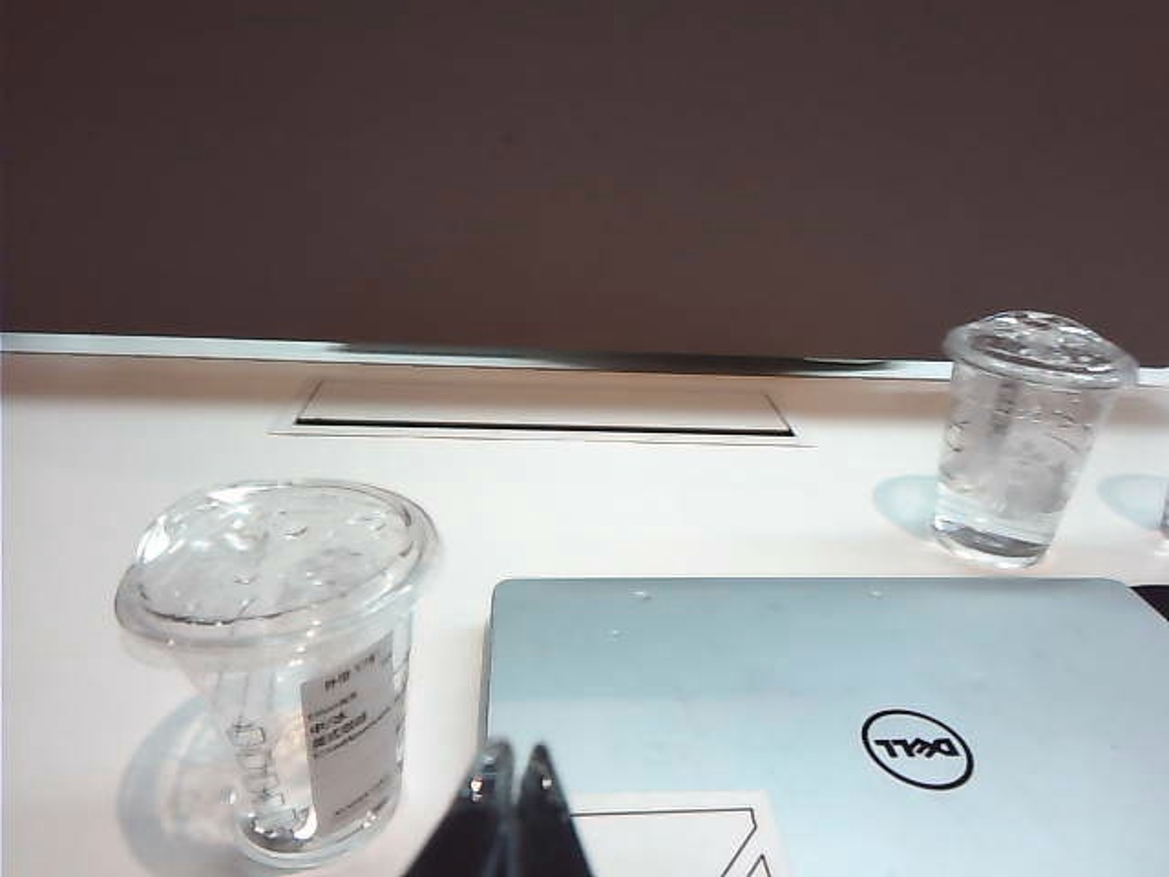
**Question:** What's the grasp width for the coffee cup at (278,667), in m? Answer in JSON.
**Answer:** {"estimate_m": 0.084}

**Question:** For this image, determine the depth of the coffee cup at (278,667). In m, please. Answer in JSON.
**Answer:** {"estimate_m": 0.226}

